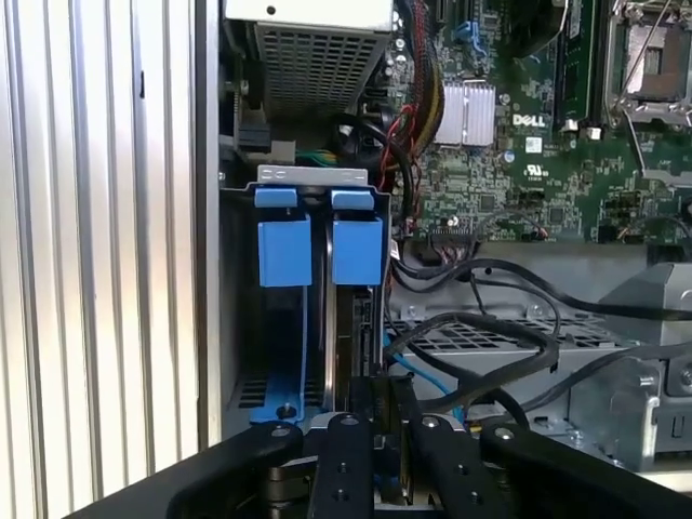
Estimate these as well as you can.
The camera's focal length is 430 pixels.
Q: ok so the disk at <351, 334> and point <446, 430>, which one is further away from the camera in this shot
A: The disk at <351, 334>
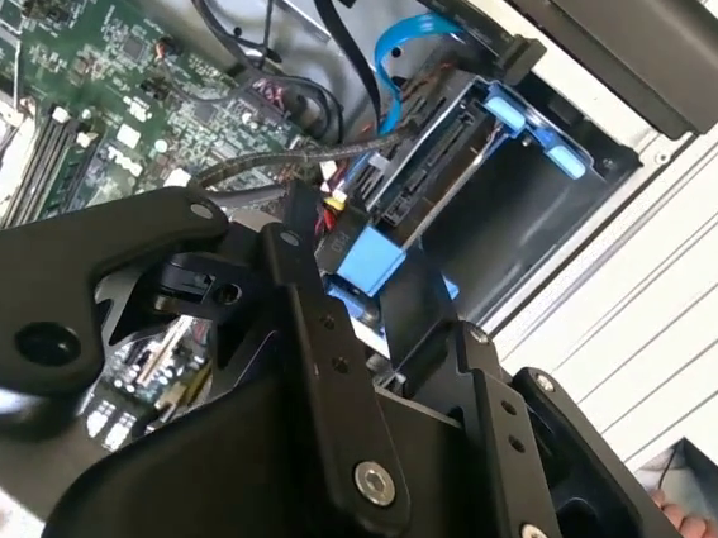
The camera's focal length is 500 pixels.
Q: ok so the disk at <437, 160> and point <285, 501>, which one is further away from the camera in this shot
A: The disk at <437, 160>
